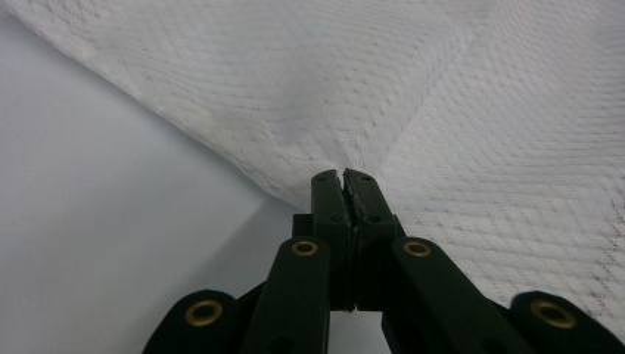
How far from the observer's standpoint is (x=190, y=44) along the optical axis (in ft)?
0.507

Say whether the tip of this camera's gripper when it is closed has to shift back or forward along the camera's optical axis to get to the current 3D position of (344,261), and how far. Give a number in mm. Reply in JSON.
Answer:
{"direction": "back", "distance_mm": 34}

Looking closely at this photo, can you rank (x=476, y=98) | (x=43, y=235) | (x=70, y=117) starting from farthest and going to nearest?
(x=476, y=98) → (x=70, y=117) → (x=43, y=235)

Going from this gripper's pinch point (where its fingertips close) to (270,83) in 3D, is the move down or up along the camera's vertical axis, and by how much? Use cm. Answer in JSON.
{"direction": "up", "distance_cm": 5.1}

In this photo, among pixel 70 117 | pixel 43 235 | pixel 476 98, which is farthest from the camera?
pixel 476 98

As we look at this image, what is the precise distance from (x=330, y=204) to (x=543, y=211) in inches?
4.11

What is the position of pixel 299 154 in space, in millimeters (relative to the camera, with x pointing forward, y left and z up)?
(118, 5, 8)

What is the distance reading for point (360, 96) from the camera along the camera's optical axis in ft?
0.480

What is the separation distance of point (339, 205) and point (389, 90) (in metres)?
0.086

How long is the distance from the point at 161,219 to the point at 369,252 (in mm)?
81

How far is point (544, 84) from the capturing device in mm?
167

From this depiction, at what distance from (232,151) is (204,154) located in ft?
0.064

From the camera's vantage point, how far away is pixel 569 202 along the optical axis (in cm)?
13.7

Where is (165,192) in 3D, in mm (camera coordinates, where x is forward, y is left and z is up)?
(123, 57, -6)

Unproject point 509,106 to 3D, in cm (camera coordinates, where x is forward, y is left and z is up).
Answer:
(15.8, -9.8, 3.5)

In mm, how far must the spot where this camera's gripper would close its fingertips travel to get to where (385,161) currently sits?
25

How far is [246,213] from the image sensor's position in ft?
0.403

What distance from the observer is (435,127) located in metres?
0.148

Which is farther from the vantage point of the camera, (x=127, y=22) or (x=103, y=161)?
(x=127, y=22)

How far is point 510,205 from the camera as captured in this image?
0.437 ft

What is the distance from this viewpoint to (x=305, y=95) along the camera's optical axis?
14.6cm

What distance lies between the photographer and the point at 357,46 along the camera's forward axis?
0.163m

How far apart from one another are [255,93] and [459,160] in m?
0.096

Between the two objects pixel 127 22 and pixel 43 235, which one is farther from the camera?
pixel 127 22

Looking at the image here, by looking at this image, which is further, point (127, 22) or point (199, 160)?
point (127, 22)

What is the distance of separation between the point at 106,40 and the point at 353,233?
5.88 inches

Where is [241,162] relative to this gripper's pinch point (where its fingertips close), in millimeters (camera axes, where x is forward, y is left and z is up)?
(1, 35, 13)
